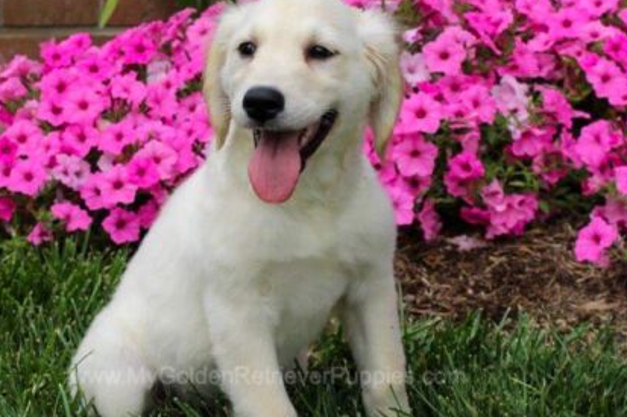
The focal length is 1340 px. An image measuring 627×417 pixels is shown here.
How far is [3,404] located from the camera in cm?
298

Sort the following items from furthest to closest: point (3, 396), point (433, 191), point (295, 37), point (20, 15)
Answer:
point (20, 15) > point (433, 191) > point (3, 396) > point (295, 37)

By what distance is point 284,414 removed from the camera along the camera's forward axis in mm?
2788

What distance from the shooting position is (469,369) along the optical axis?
3.26 meters

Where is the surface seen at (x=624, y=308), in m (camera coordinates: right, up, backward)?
(0.89, -0.29, -3.84)

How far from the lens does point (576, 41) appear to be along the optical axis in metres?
4.52

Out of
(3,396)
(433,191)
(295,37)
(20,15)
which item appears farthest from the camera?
(20,15)

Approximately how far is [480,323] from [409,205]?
0.65 meters

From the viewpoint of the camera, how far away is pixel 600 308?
12.6 ft

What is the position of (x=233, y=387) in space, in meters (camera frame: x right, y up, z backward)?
(-0.17, -0.38, -2.81)

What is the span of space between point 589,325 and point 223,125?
1.29m

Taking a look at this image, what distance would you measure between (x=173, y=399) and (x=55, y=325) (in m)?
0.62

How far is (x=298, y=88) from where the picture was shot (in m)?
2.57

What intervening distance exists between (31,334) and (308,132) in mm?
1183

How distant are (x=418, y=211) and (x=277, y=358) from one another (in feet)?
4.81

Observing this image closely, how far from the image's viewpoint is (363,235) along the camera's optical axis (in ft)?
9.24

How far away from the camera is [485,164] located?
4307mm

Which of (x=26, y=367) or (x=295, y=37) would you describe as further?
(x=26, y=367)

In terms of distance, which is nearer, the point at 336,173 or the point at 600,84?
the point at 336,173

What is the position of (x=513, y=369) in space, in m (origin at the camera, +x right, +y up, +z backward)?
(0.48, -0.39, -3.23)

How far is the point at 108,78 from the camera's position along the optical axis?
4714mm

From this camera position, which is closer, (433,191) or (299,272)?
(299,272)

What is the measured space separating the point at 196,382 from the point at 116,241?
1279mm
